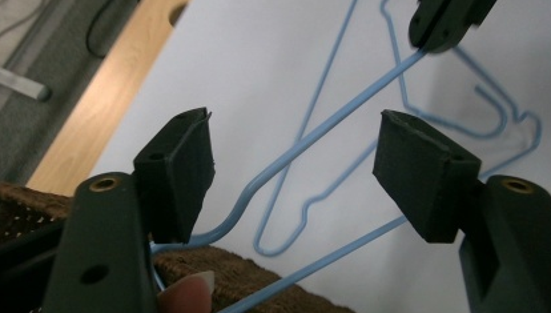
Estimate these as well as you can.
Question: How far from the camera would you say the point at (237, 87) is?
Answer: Roughly 14.2 in from the viewpoint.

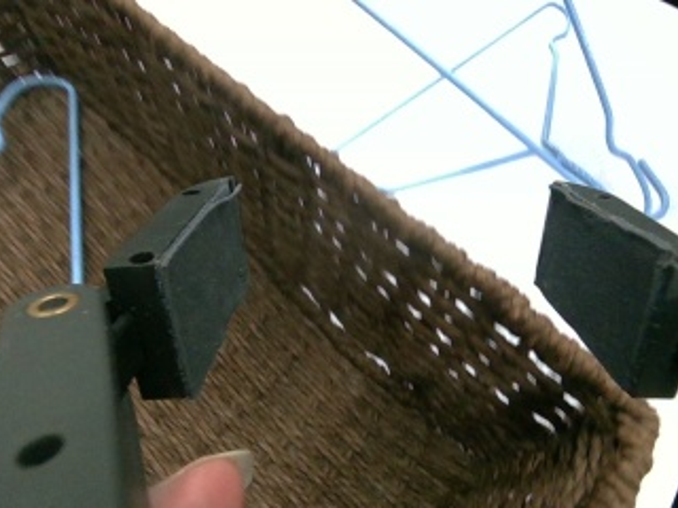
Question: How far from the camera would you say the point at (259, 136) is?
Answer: Roughly 6.9 in from the viewpoint.

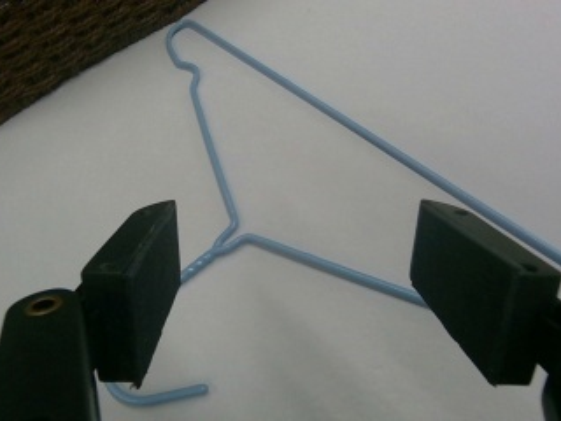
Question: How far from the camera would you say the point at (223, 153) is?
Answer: Roughly 9.8 in from the viewpoint.

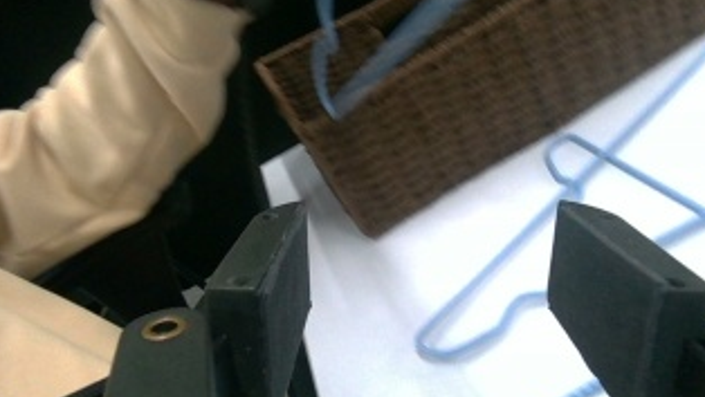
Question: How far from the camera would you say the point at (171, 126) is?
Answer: Roughly 17.0 in from the viewpoint.

